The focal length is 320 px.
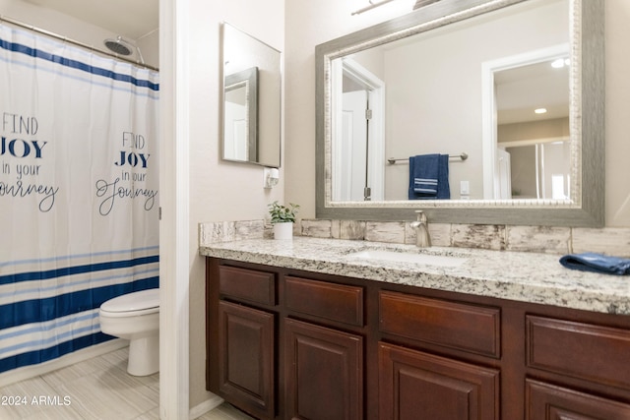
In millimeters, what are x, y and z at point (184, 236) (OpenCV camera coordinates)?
(-605, 123, 1497)

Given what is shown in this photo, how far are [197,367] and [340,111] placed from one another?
153cm

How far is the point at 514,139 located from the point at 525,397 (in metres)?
1.00

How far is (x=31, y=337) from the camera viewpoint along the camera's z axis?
1.95 metres

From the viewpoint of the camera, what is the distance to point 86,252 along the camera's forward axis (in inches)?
86.9

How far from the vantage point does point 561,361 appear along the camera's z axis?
30.1 inches

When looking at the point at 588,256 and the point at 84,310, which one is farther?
the point at 84,310

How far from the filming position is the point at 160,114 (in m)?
1.54

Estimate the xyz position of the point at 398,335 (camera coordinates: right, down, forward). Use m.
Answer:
(0.26, 0.39, 1.01)

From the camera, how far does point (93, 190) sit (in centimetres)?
223

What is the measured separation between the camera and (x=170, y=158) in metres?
1.48

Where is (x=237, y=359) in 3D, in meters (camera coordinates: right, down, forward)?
(-0.35, 0.68, 1.46)

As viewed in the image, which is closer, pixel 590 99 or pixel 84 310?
pixel 590 99

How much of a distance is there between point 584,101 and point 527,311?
88 centimetres

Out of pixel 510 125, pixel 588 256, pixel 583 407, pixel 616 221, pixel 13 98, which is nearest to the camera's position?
pixel 583 407

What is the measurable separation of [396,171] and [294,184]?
0.66 m

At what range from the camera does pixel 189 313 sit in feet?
5.06

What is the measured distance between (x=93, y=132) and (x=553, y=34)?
2.66 m

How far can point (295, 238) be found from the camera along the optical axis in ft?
6.12

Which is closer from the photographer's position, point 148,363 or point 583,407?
point 583,407

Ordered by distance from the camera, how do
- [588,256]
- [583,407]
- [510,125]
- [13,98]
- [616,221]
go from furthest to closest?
[13,98], [510,125], [616,221], [588,256], [583,407]

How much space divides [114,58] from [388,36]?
2.02 meters

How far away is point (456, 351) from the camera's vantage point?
2.98ft
